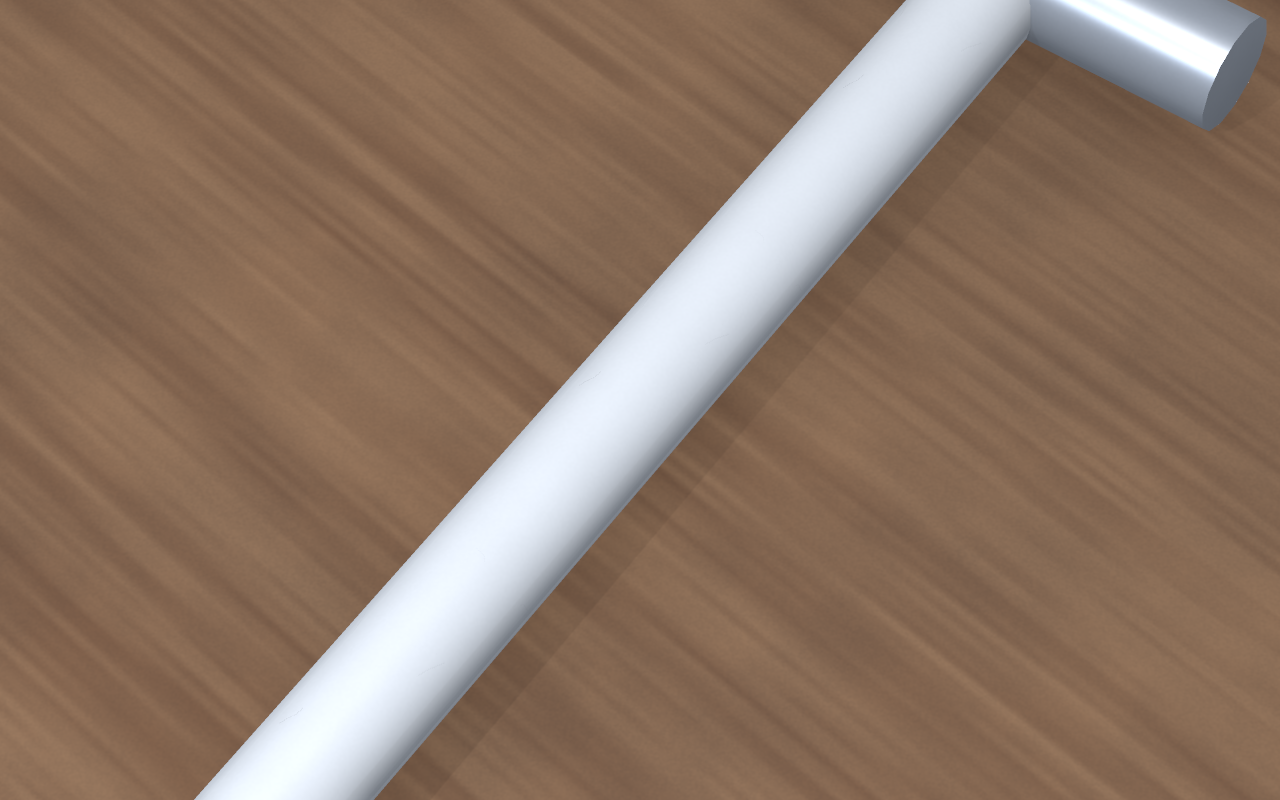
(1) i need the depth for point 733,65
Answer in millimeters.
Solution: 775
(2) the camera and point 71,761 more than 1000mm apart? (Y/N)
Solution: N.
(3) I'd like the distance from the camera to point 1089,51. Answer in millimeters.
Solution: 757
